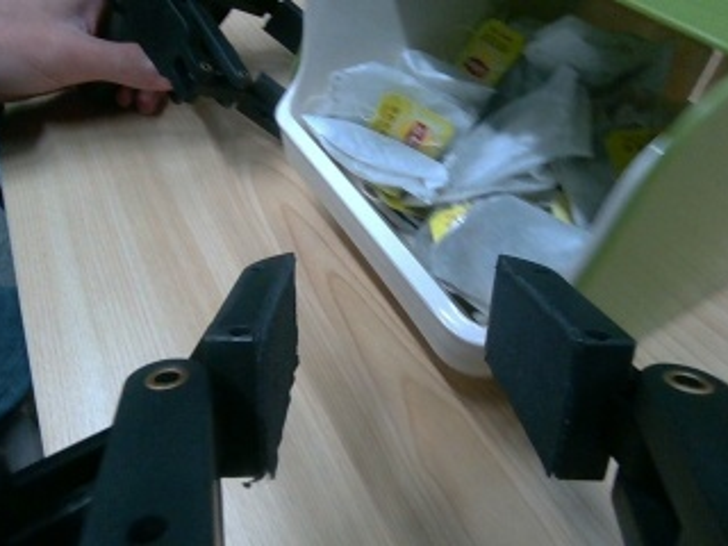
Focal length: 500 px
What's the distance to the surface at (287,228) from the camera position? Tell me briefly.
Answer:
Somewhere near 0.24 metres.
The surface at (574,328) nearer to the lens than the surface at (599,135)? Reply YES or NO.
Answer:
YES
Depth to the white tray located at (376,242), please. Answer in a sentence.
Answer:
The camera is 0.15 metres from the white tray located at (376,242).
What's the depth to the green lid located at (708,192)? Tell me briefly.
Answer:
About 0.11 metres.
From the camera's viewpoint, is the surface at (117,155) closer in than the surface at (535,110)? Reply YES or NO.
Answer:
NO
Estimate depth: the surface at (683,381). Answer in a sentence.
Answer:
The surface at (683,381) sits about 0.07 metres away.
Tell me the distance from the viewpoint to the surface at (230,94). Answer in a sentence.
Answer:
It's roughly 0.24 metres from the lens.
